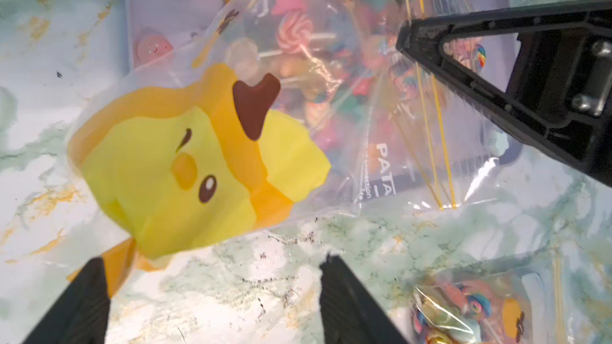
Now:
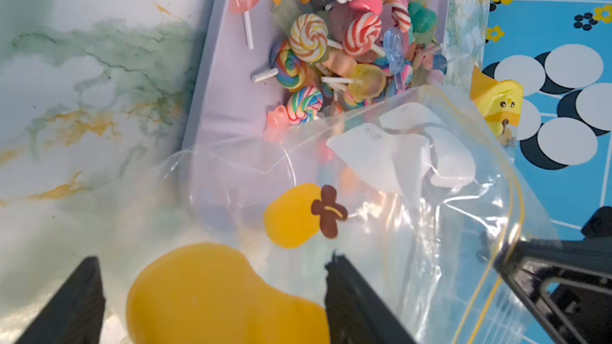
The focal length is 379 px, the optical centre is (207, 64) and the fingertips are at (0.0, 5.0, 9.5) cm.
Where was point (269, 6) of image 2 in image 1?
[195, 48]
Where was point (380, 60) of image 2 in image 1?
[333, 44]
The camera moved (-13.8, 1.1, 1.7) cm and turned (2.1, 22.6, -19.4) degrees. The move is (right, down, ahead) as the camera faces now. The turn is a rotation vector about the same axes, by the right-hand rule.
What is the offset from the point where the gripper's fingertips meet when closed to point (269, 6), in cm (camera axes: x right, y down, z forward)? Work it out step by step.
Match in image 1: (195, 48)
Lens distortion: small
With the camera's turn undone = (195, 48) rotated by (-2.1, -22.6, 19.4) degrees = (43, 31)
Disparity in x = 43 - 269 = -226 px
Pixels from centre = 43 - 207 = -164 px
Depth = (focal length * move right - pixels from centre * move ahead) / disparity = (379 * (-13.8) - (-164) * 1.7) / (-226) = (-5230.2 - (-278.8)) / (-226) = -4951.4 / (-226) = 21.9 cm
Right of the camera: about 3.6 cm
Down from the camera: about -3.1 cm
From the fingertips = (right, down, depth) - fingertips = (3.6, -3.1, 21.9) - (0.0, 5.0, 9.5) = (3.6, -8.1, 12.4) cm
Is that point where the fingertips would close? no
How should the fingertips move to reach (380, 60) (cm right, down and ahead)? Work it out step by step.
Match in image 1: (333, 44)
Lens distortion: small
With the camera's turn undone = (333, 44) rotated by (-2.1, -22.6, 19.4) degrees = (179, 75)
Disparity in x = 179 - 380 = -201 px
Pixels from centre = 179 - 207 = -28 px
Depth = (focal length * move right - pixels from centre * move ahead) / disparity = (379 * (-13.8) - (-28) * 1.7) / (-201) = (-5230.2 - (-47.6)) / (-201) = -5182.6 / (-201) = 25.8 cm
Right of the camera = (x - centre x) * depth / focal length = (380 - 207) * 25.8 / 379 = 11.8 cm
Down from the camera = (y - centre y) * depth / focal length = (60 - 64) * 25.8 / 379 = -0.3 cm
From the fingertips = (right, down, depth) - fingertips = (11.8, -0.3, 25.8) - (0.0, 5.0, 9.5) = (11.8, -5.3, 16.3) cm
Is that point where the fingertips would close? no
